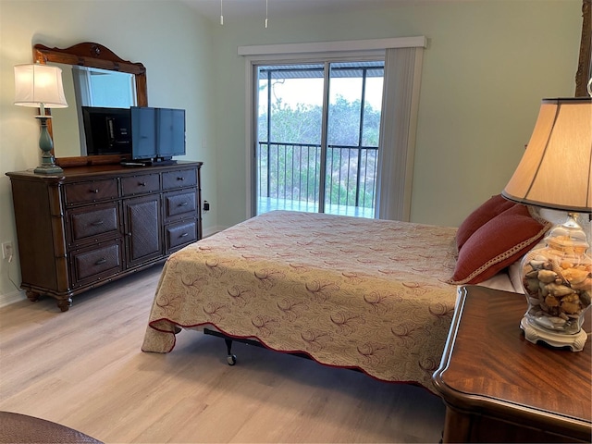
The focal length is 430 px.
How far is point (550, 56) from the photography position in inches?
146

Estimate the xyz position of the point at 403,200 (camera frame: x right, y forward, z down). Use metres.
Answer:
(1.12, 4.41, -0.23)

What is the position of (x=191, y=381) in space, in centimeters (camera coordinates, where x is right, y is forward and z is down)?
(-56, 228, 85)

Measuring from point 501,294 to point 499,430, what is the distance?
2.17ft

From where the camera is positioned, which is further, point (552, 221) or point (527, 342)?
point (552, 221)

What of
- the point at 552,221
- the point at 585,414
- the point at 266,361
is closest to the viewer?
the point at 585,414

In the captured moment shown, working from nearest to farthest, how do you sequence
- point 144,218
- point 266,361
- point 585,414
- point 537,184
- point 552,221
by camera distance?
point 585,414
point 537,184
point 552,221
point 266,361
point 144,218

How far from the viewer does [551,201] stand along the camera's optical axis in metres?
1.06

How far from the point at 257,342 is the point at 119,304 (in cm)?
149

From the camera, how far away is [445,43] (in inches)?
158

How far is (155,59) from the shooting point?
4262mm

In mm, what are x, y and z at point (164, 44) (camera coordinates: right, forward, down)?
(-1343, 4336, -1805)

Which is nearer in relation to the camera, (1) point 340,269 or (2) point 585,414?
(2) point 585,414

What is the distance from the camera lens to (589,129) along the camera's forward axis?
1031 mm

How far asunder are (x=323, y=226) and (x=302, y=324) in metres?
1.09

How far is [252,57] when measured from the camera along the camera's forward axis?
15.9 ft

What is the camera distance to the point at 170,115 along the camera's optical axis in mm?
4059

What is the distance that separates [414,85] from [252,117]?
6.16ft

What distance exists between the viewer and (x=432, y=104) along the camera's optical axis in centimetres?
417

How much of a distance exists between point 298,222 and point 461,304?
1825mm

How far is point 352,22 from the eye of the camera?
14.1ft

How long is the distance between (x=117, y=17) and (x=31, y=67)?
125cm

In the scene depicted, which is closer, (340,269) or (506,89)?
(340,269)
